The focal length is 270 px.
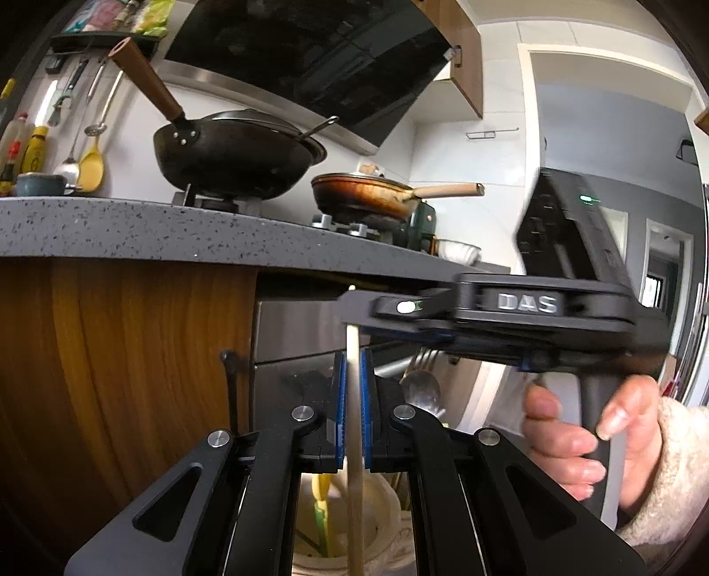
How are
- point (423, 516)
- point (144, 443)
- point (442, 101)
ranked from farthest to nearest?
point (442, 101), point (144, 443), point (423, 516)

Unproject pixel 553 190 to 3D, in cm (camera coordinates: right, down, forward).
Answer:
(10.6, -5.4, 10.9)

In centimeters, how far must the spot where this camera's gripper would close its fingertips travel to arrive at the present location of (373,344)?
31.9

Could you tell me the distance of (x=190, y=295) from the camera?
0.722ft

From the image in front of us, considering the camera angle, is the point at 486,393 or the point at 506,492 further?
the point at 486,393

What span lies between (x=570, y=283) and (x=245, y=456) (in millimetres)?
118

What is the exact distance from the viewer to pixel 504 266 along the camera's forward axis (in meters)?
1.004

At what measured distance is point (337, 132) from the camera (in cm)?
87.9

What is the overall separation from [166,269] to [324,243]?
0.162 meters

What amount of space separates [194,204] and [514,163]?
3.877 feet

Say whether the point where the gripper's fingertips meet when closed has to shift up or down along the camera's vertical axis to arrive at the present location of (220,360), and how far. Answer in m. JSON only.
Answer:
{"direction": "down", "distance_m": 0.036}

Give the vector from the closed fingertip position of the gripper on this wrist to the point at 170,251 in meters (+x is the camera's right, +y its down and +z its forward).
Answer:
(-0.142, -0.067, 0.044)

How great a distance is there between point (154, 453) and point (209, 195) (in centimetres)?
44.9

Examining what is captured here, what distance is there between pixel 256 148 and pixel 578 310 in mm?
455

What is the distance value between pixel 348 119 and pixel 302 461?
3.391ft

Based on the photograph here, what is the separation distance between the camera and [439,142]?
46.49 inches

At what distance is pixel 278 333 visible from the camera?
30.5 cm

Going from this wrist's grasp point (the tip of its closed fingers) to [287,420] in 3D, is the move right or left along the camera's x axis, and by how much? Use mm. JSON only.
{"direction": "left", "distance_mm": 21}

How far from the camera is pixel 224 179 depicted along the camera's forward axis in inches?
15.81

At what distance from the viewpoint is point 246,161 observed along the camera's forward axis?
0.389 m

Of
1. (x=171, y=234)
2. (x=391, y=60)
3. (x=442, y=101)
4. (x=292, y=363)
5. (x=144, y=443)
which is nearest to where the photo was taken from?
(x=171, y=234)

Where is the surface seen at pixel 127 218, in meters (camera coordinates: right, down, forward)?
(-0.166, -0.055, 0.142)

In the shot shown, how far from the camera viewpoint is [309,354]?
1.139ft

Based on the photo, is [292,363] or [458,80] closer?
[292,363]

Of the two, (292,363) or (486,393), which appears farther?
(486,393)

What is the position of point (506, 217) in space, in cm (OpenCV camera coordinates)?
(63.9, -31.7, 98.9)

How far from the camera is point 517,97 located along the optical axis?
859 mm
